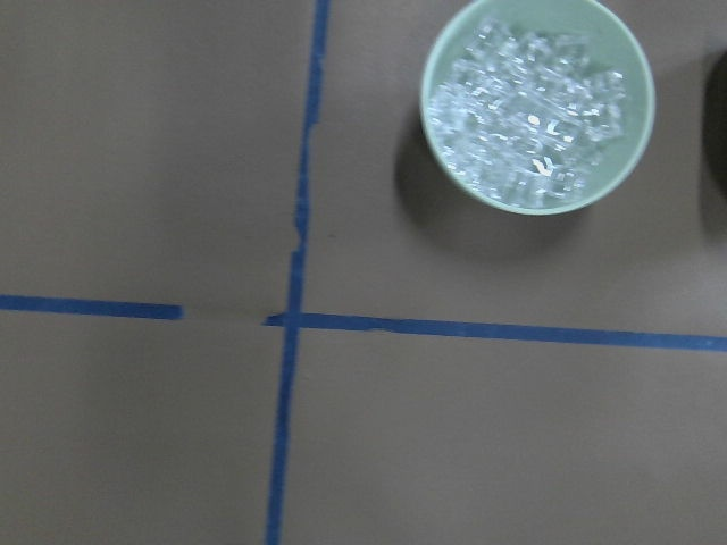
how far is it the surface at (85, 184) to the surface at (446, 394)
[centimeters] Roughly 27.5 centimeters in a straight line.
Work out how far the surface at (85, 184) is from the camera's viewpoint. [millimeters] Around 344 millimeters.
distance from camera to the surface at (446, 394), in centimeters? 34.8 centimeters from the camera.
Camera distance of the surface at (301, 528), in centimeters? 34.1 centimeters, roughly.
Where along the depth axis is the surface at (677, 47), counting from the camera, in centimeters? 36.4 centimeters, roughly.
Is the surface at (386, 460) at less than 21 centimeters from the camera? Nope
